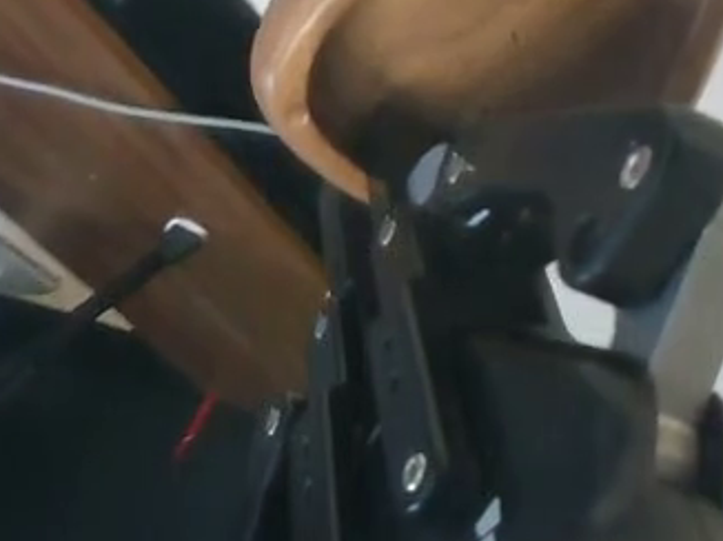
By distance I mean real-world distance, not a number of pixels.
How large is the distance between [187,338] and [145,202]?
297 mm

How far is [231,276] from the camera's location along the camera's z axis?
3.419 ft

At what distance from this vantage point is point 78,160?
0.976 meters

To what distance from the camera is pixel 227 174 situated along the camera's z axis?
2.867 feet

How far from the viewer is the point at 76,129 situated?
0.925 meters

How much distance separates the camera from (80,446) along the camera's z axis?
1439 mm

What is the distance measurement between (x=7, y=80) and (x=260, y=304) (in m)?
0.302

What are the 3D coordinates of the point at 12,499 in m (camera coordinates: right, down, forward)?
(-0.386, 0.253, 1.453)

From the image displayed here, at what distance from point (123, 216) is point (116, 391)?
17.45 inches

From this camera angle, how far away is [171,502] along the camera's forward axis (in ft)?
4.524

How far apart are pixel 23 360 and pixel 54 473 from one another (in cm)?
55.0

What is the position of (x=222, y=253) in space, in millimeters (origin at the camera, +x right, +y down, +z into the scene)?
(-103, -13, 1004)

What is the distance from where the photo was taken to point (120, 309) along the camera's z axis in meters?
1.284

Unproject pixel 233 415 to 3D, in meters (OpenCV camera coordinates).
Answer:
(-0.133, 0.153, 1.407)

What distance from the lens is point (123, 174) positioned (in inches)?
37.83

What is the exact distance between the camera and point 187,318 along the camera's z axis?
47.40 inches

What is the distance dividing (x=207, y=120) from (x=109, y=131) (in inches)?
4.27
